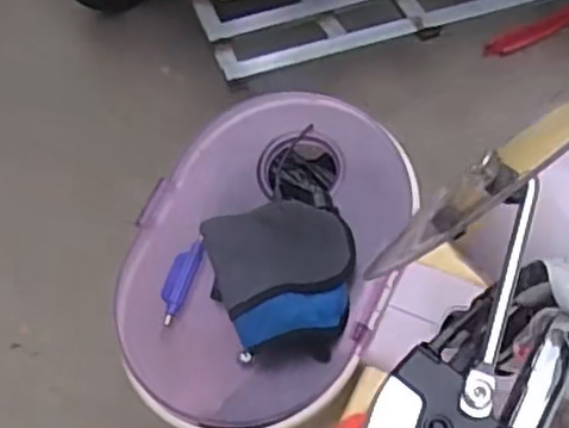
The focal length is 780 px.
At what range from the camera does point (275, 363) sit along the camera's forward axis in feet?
2.416

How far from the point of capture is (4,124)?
5.593 feet

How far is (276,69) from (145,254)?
2.880 ft

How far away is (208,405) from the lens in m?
0.729

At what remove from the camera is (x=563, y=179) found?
1.684ft

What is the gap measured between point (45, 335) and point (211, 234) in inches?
35.47

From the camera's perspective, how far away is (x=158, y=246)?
812 millimetres

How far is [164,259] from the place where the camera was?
0.807 m

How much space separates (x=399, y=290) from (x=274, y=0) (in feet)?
3.800

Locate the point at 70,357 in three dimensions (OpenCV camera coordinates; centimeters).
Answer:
(-41.1, 27.5, 148.3)

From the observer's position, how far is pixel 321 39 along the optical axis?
1704 mm

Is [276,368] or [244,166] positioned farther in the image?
[244,166]

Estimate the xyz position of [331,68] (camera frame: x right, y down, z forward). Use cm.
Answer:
(11.5, -35.3, 193.7)

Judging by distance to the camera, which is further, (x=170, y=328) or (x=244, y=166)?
(x=244, y=166)

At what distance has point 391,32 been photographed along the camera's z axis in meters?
1.672

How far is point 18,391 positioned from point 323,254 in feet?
3.139

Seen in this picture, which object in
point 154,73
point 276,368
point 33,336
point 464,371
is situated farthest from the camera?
point 154,73

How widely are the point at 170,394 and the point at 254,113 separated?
30.5cm

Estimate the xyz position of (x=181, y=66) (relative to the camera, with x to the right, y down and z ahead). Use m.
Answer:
(-0.250, -0.356, 1.922)

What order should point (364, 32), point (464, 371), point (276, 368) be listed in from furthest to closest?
point (364, 32) > point (276, 368) > point (464, 371)

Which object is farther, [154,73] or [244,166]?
[154,73]

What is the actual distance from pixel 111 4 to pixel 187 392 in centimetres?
138.9

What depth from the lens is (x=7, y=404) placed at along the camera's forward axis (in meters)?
1.451
